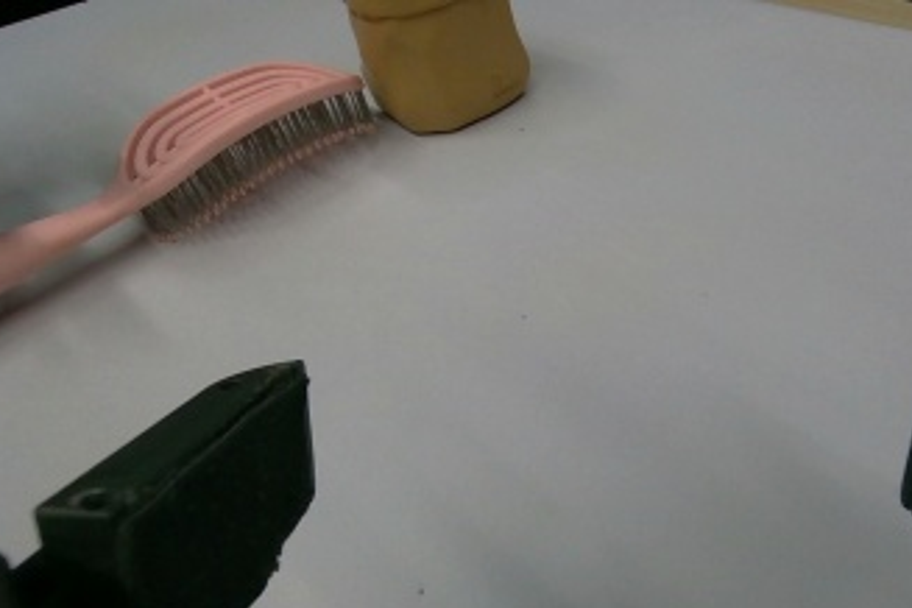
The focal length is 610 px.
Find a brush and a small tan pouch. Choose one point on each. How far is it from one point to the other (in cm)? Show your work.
Brush: at (269, 112), depth ≈ 27.1 cm
Small tan pouch: at (444, 62), depth ≈ 28.0 cm
Offset across the image ≈ 8.2 cm
Depth offset = 28.0 − 27.1 = 0.9 cm
Straight-line distance = √(offset across the image² + depth offset²) = √(8.2² + 0.9²) = 8.2 cm
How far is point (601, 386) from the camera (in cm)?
19.2
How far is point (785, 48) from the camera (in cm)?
32.8
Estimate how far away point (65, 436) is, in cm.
20.4
